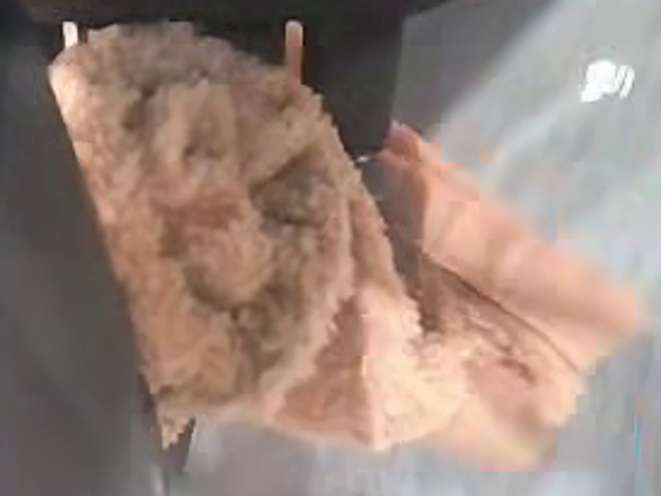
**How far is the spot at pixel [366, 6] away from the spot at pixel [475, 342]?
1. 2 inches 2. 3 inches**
2

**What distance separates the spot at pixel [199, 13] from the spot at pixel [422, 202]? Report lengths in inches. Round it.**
3 inches

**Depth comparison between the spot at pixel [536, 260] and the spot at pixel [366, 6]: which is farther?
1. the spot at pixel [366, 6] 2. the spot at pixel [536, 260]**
2

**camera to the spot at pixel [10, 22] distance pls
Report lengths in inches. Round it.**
2 inches

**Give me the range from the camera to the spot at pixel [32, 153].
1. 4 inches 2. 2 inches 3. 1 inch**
2

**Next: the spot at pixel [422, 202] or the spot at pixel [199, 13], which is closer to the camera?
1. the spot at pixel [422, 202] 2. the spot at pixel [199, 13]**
2

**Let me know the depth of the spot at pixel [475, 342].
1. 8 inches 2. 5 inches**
2

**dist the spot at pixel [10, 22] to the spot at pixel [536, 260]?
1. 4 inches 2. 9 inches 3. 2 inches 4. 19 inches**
1

